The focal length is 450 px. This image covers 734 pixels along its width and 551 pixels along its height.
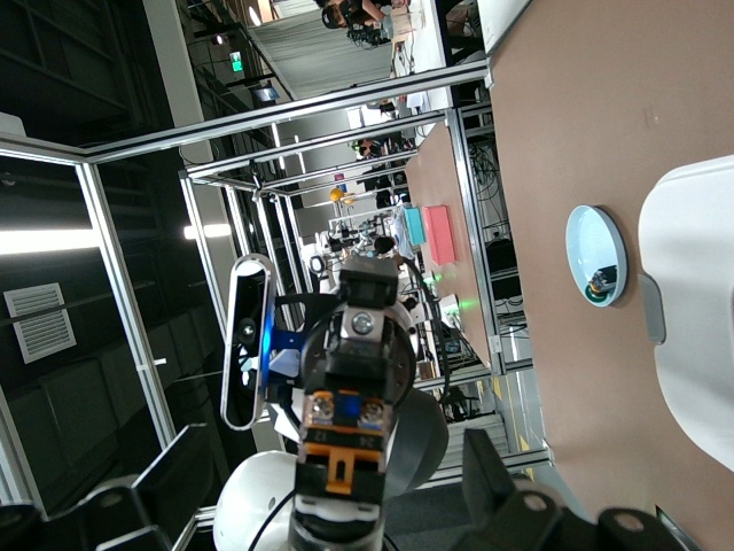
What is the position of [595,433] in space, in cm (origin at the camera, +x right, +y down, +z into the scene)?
(49.7, 34.3, 96.9)

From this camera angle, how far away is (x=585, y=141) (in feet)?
2.501

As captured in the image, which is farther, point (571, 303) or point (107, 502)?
point (571, 303)

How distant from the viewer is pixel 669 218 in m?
0.341

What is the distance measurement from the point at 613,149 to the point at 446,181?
158.3 centimetres

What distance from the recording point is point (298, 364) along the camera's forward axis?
0.324 meters

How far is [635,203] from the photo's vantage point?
64.9 centimetres

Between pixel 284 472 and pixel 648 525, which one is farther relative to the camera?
pixel 284 472

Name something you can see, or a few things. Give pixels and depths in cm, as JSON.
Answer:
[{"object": "orange switch", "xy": [349, 455], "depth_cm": 24.0}]

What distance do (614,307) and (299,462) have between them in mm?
711

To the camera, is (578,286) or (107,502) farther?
(578,286)

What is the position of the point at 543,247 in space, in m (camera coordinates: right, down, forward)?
(0.415, -0.072, 1.062)

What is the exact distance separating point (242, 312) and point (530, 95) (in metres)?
0.871

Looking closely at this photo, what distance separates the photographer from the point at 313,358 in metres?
0.302

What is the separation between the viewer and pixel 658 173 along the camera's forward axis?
1.923ft

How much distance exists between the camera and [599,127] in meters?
0.708

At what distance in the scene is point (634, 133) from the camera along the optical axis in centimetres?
62.0

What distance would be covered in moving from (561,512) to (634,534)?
0.050ft
